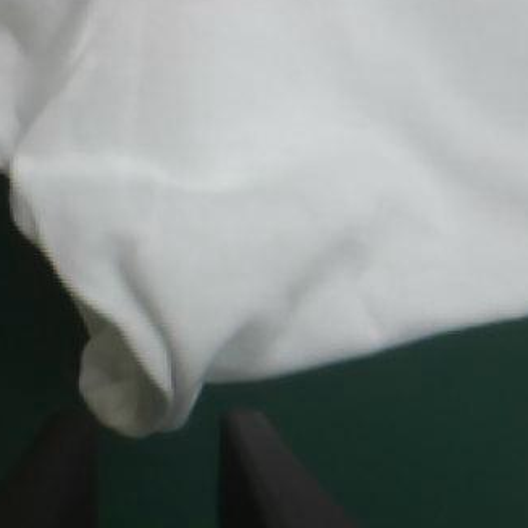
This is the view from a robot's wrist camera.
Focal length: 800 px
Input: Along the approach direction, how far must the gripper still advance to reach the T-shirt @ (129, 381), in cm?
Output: 4.9 cm
